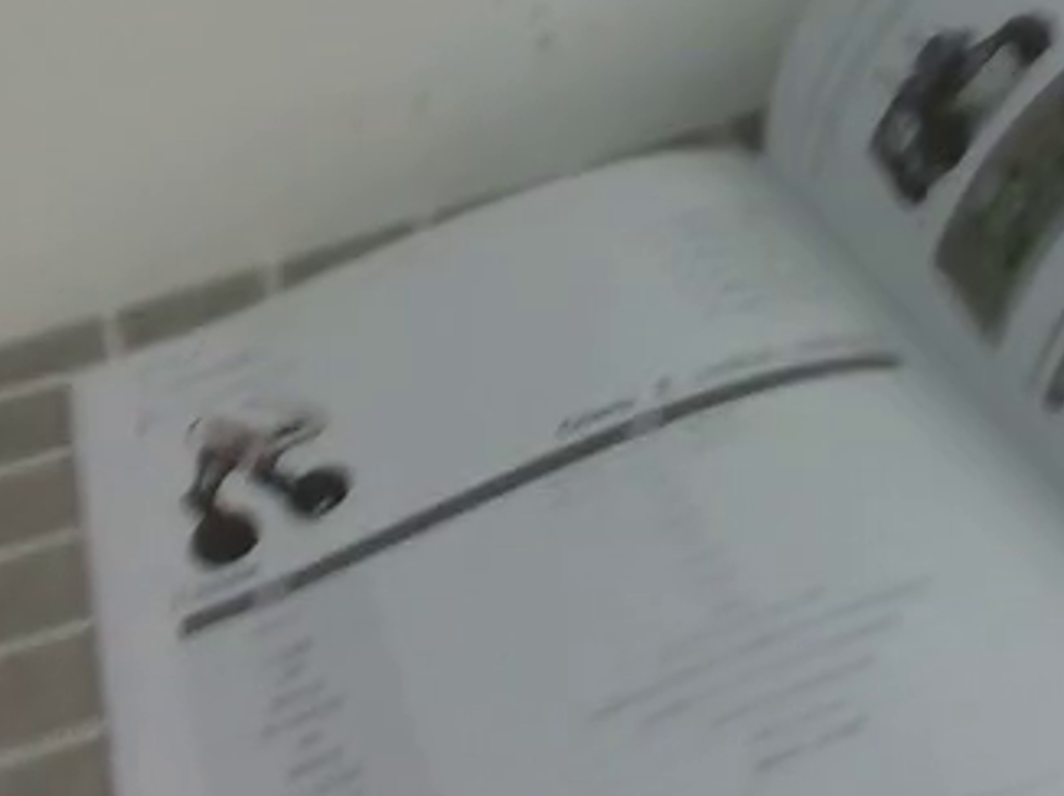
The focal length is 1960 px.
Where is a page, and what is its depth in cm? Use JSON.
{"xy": [582, 627], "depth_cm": 42.3}
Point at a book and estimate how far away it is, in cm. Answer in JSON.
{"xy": [778, 595], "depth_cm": 41.6}
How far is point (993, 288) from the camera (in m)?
0.472
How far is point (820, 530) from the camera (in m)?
0.430
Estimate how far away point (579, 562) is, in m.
0.441
